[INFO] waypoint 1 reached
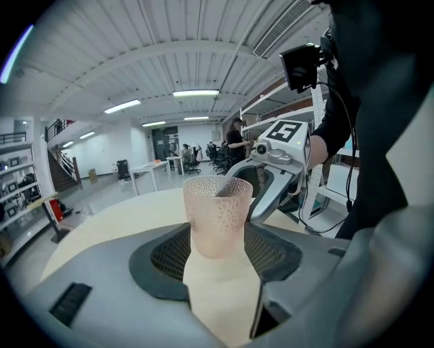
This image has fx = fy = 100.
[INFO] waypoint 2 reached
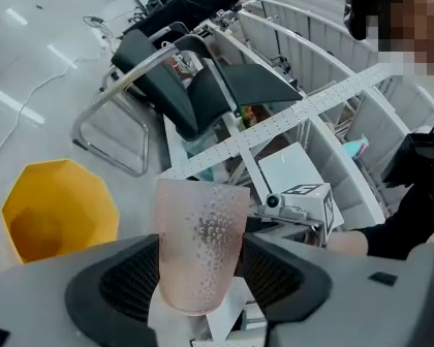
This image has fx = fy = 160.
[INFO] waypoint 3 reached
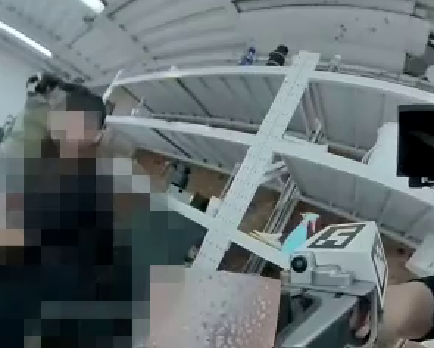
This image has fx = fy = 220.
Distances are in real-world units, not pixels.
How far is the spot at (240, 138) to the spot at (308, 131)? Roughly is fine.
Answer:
~27 inches
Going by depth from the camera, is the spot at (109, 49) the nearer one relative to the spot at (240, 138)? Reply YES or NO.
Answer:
NO
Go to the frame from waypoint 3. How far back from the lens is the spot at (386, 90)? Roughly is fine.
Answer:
~34 inches
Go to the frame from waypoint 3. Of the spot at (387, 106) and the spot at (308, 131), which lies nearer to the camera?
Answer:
the spot at (387, 106)
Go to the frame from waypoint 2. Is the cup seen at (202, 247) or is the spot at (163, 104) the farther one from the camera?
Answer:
the spot at (163, 104)
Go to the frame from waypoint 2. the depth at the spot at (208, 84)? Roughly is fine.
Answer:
~29 inches
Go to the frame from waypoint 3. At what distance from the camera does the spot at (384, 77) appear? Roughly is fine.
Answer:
~55 inches
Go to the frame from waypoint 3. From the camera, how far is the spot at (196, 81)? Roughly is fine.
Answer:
~66 inches
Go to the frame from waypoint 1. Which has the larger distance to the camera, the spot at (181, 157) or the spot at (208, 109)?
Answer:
the spot at (208, 109)
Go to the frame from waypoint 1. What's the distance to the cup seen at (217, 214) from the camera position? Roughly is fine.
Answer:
~4 inches
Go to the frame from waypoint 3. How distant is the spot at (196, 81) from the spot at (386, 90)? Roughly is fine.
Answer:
~48 inches
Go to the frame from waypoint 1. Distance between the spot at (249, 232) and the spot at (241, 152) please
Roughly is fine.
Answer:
~76 inches
